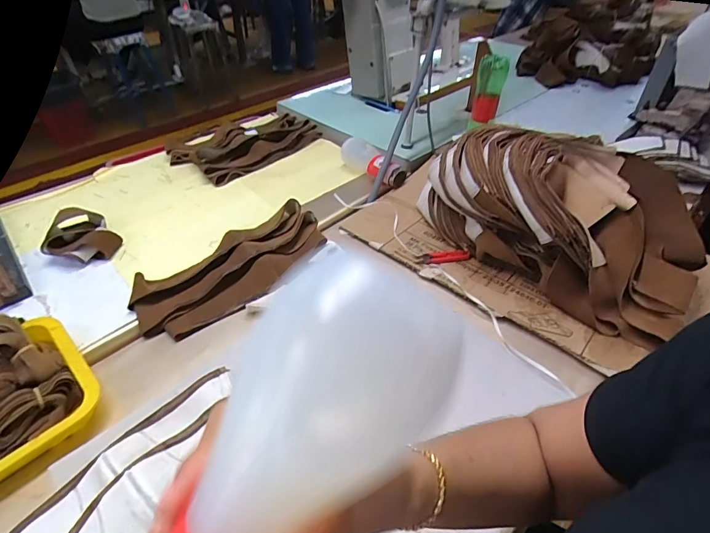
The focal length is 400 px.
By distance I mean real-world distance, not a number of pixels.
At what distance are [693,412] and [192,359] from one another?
56.7cm

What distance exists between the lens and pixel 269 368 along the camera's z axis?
57.8 cm

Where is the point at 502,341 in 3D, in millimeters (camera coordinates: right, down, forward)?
(216, 110, 587)

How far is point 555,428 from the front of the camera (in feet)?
1.046

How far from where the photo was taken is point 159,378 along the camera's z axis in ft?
1.869

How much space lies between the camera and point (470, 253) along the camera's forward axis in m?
0.714

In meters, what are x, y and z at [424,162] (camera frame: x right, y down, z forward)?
(0.165, -0.245, 0.950)

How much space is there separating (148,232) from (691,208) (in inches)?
42.42

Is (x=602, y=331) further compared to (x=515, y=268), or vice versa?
(x=515, y=268)

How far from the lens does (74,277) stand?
68.7cm

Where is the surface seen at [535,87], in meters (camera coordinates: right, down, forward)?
(0.575, -0.571, 1.282)

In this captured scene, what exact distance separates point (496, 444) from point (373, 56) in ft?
3.369

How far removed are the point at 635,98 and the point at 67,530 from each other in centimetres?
162.5

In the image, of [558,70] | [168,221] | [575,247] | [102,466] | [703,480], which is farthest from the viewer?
[558,70]

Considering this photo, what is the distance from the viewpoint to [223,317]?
0.631 metres

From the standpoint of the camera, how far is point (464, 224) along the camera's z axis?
0.703m

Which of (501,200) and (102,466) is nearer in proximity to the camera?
(102,466)

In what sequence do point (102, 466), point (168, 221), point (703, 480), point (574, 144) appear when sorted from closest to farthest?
point (703, 480)
point (102, 466)
point (574, 144)
point (168, 221)

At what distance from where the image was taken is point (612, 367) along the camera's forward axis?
542 mm

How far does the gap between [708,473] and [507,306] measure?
0.443 meters

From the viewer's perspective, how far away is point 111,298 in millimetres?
651

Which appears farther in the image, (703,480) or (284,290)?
(284,290)

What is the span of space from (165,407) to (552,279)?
0.574 metres
